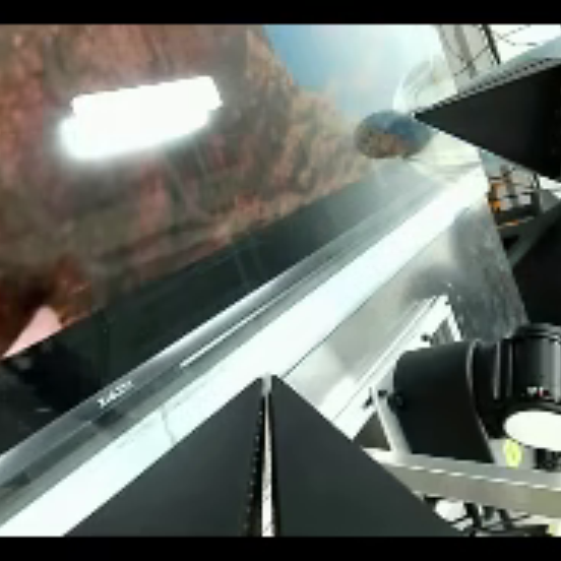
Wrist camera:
What's the range from the camera to the spot at pixel (422, 376) (cm)? Round it. Tell me briefly. Looks like 65 centimeters.
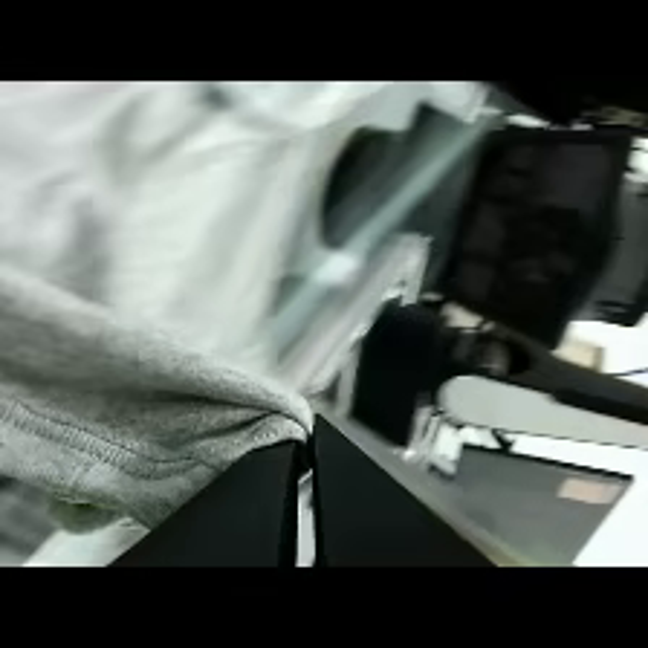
What's the range from the camera to the spot at pixel (386, 209) (cm)? Round it. Tell me briefly. Looks like 66 centimeters.
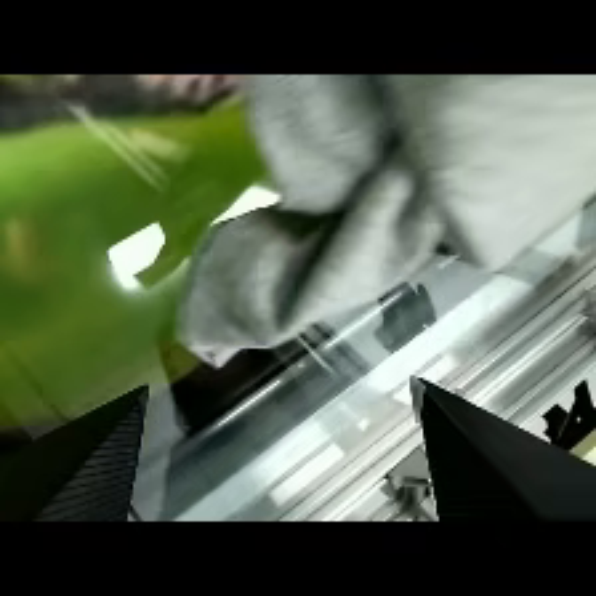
What's the range from the camera to the spot at pixel (129, 360) (cm)? Round it. Tell me briefly. Looks like 28 centimeters.
